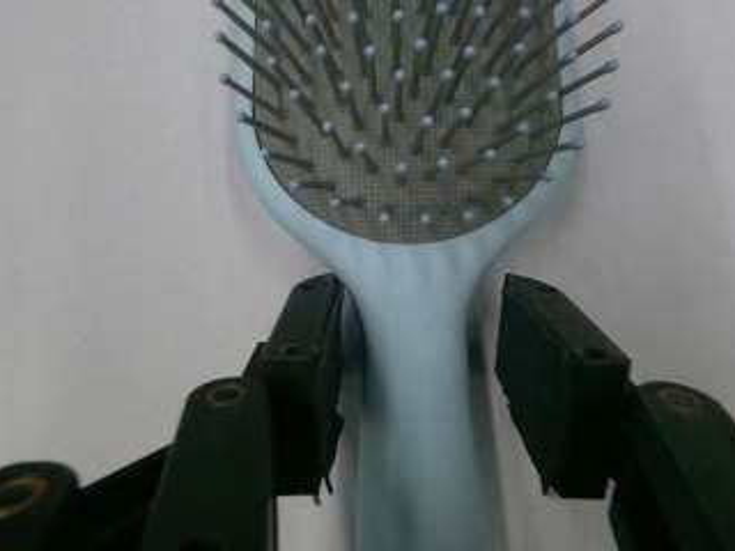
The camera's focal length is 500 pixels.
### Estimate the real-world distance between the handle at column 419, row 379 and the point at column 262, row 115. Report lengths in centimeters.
approx. 5 centimeters

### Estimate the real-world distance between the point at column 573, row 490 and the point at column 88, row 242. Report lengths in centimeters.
approx. 11 centimeters

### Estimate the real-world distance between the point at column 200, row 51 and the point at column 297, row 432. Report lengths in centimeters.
approx. 10 centimeters

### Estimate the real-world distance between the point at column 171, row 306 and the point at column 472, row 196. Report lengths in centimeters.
approx. 7 centimeters

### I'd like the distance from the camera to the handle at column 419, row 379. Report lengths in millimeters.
approx. 82 millimeters

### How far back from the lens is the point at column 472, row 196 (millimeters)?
approx. 86 millimeters

